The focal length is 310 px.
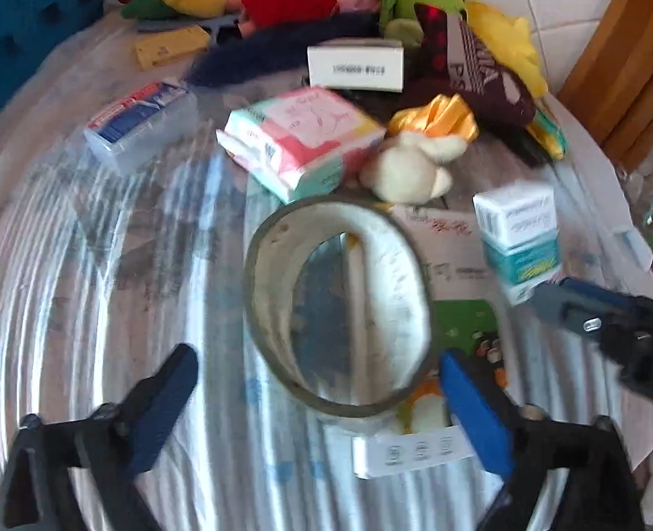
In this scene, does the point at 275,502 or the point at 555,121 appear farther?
the point at 555,121

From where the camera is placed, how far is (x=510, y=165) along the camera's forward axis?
0.929 feet

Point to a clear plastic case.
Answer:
(142,124)

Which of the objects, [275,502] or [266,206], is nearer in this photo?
[275,502]

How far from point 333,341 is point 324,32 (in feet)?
1.10

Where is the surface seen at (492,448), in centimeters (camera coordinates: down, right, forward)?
(5.1, 4.7, 6.5)

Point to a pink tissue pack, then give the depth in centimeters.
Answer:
(307,139), 17.2 centimeters

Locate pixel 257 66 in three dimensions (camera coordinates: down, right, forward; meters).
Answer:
(-0.207, -0.070, 0.266)

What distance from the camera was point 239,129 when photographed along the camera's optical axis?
0.17 m

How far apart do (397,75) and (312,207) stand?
14.4 centimetres

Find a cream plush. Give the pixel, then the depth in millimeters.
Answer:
(412, 169), 187 millimeters

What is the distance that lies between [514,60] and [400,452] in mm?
483

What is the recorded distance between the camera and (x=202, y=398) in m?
0.13

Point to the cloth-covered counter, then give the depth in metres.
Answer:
(67, 274), 0.144 metres

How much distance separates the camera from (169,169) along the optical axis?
0.641 ft

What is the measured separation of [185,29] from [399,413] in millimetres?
505

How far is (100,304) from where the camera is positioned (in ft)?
0.47

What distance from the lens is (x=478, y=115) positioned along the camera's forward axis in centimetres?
23.2

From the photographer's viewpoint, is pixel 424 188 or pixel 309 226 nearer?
pixel 309 226

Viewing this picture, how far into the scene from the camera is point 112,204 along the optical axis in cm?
17.3

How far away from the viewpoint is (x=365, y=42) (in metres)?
0.23
